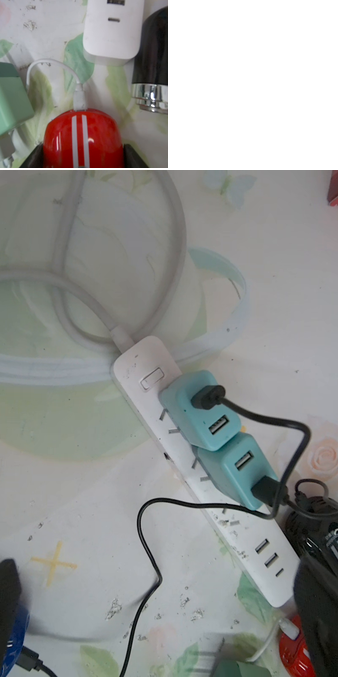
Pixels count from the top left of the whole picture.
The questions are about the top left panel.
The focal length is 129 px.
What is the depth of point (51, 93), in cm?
11.4
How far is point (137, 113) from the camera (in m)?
0.11
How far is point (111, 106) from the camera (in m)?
0.11
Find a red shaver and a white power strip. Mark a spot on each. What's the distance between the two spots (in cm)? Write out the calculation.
Red shaver: pixel (82, 129), depth ≈ 7.6 cm
White power strip: pixel (115, 36), depth ≈ 9.1 cm
Gap across the image ≈ 6.1 cm
Depth gap = 9.1 - 7.6 = 1.5 cm
Distance = sqrt(gap across the image^2 + depth gap^2) = sqrt(6.1^2 + 1.5^2) = 6.3 cm
